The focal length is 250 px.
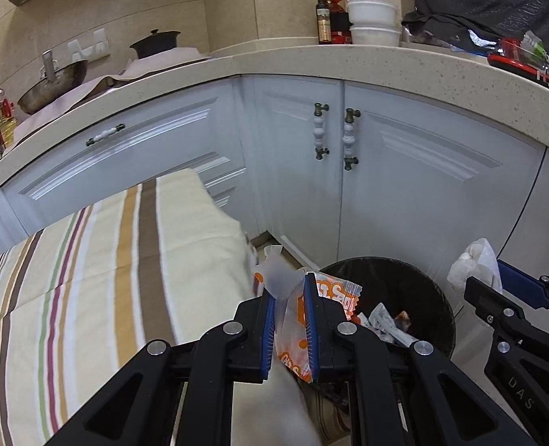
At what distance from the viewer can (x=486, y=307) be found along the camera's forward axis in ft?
0.31

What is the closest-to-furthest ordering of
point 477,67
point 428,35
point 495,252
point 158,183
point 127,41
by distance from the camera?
point 477,67 < point 495,252 < point 158,183 < point 428,35 < point 127,41

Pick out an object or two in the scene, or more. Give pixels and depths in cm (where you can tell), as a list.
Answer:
- red rack (531, 69)
- bottle (324, 17): 61.2 cm
- speckled countertop (371, 65): 27.8 cm
- black trash bin (431, 282): 35.4 cm
- wok (50, 86)
- striped cloth (90, 274): 23.3 cm

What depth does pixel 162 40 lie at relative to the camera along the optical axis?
0.63 metres

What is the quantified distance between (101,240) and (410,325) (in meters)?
0.54

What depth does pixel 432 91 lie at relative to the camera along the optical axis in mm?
223

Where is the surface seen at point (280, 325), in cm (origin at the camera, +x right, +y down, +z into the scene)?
(0.3, 5.5, 12.6)

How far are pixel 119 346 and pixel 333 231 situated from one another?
1.772ft

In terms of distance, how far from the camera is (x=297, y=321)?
118 mm

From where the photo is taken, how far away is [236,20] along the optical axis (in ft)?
2.27

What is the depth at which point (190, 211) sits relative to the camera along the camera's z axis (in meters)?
0.31

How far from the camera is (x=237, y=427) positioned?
11.6cm

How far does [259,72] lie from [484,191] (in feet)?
1.77

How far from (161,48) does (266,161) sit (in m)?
0.58

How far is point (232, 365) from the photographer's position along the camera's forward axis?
0.216ft

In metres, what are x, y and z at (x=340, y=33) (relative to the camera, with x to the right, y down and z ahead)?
(0.222, -0.678, 0.668)

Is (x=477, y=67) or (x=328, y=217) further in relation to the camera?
(x=328, y=217)
